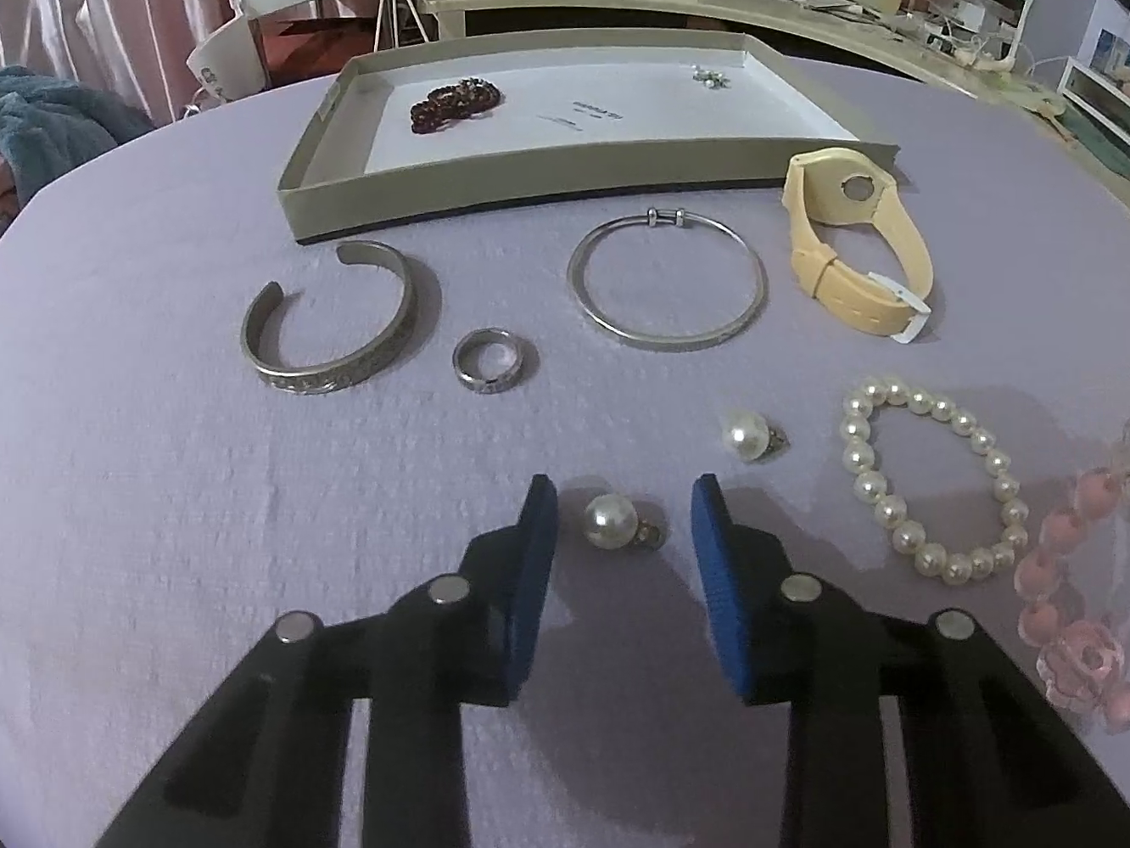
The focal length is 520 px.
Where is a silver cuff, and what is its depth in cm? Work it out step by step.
Location: (681, 218)
Edge pixels: (567, 279), (766, 279)
Apparent size = 766 - 567 = 199 px
True size ~ 7.4 cm
Depth = focal length * true size / apparent size = 520 * 7.4 / 199 = 19.3 cm
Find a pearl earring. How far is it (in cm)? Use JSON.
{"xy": [611, 521], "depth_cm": 12.0}
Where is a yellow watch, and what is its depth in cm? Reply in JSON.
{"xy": [870, 303], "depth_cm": 16.7}
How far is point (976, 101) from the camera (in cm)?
44.3
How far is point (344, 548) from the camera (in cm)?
11.5
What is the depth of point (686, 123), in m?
0.272
